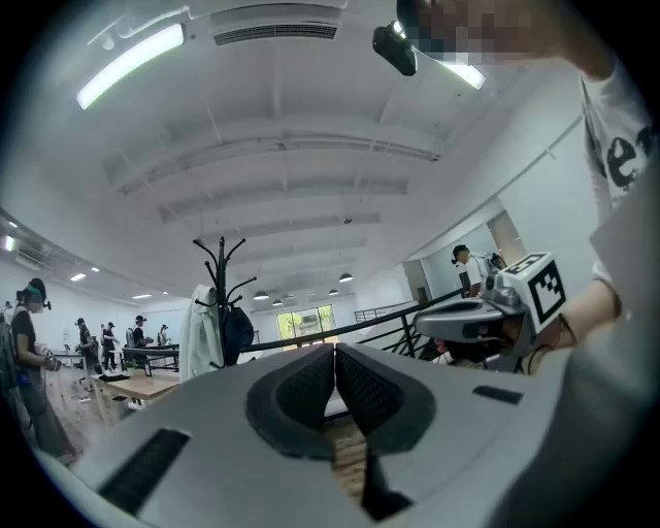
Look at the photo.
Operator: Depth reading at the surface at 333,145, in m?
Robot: 2.04
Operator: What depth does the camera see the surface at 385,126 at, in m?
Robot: 1.81
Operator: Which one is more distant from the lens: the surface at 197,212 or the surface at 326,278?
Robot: surface at 326,278
